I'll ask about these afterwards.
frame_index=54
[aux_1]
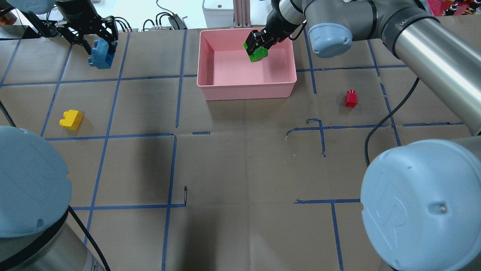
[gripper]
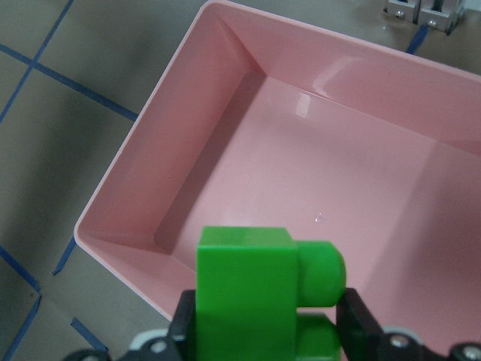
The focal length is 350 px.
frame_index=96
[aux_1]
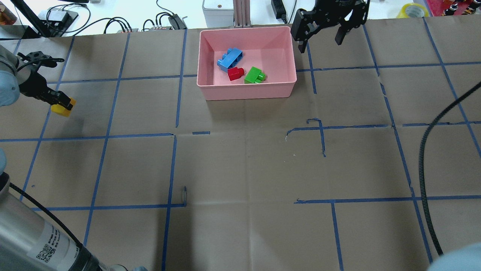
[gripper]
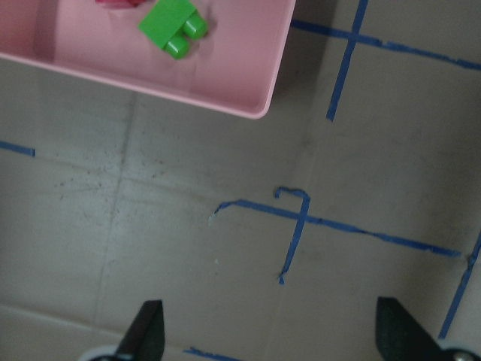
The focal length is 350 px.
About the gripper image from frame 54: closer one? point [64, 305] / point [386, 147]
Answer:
Point [386, 147]
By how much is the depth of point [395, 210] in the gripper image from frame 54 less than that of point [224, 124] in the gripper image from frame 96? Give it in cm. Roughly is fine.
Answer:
14 centimeters
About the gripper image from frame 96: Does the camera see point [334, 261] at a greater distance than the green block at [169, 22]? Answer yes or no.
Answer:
Yes
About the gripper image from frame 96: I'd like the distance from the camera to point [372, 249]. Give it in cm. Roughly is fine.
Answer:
About 47 centimeters
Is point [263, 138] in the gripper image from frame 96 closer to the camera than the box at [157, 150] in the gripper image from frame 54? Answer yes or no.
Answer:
No
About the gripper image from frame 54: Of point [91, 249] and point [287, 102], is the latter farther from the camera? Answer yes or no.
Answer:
Yes
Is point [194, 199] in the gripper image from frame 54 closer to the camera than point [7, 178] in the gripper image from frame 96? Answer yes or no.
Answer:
Yes
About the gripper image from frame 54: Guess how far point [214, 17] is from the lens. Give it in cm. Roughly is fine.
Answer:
About 32 centimeters
